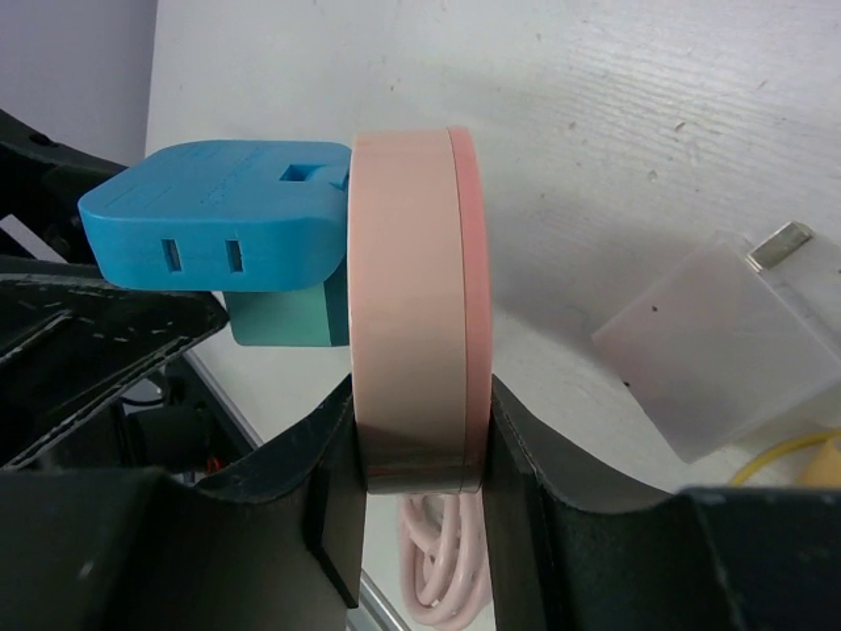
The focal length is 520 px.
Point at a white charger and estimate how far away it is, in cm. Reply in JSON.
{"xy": [723, 354], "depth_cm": 15.7}
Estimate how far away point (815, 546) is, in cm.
3.1
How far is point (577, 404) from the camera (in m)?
0.224
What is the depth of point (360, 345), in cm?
10.2
